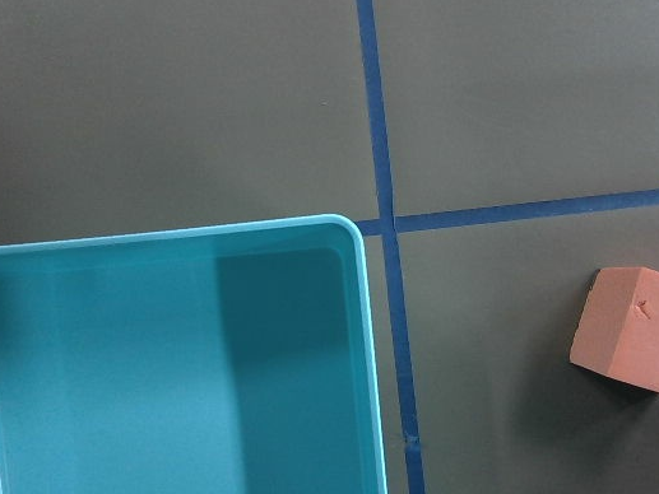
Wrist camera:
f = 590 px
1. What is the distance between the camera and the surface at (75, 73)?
376 mm
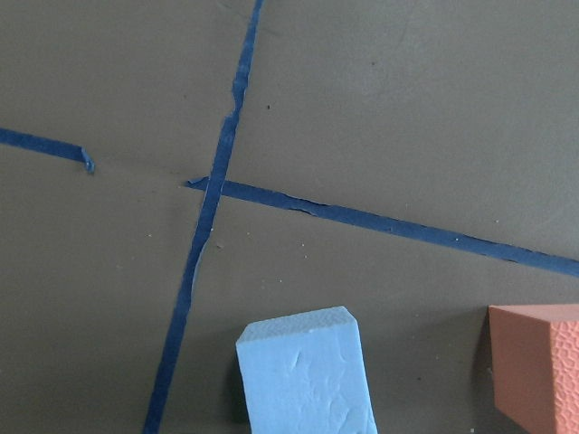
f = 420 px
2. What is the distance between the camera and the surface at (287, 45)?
271 mm
